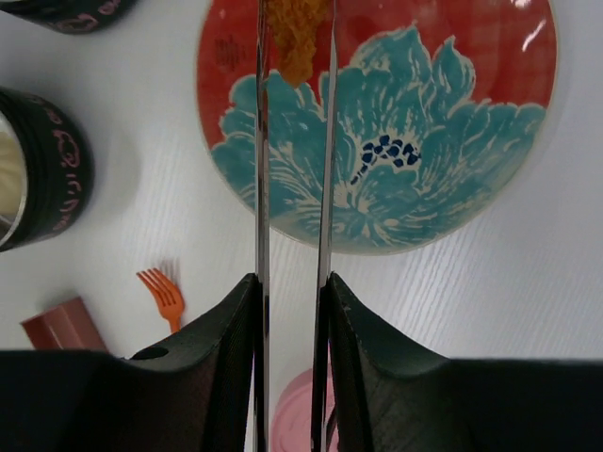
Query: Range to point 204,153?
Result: About 0.274 meters.
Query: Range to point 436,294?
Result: Roughly 0.263 meters from the viewpoint.
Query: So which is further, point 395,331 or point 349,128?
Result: Point 349,128, I'd say.
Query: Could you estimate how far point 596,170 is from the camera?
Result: It's roughly 0.233 meters from the lens.
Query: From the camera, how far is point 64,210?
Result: Point 64,210 sits about 0.268 meters away.
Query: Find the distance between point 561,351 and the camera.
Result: It's 0.256 meters away.
